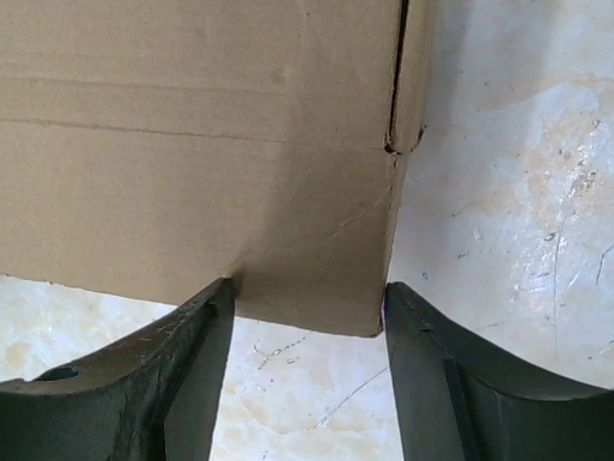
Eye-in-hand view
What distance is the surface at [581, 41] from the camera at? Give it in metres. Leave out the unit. 0.158
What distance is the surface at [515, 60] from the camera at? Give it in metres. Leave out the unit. 0.165
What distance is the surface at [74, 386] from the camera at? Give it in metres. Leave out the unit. 0.066
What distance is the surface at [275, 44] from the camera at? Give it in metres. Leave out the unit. 0.124
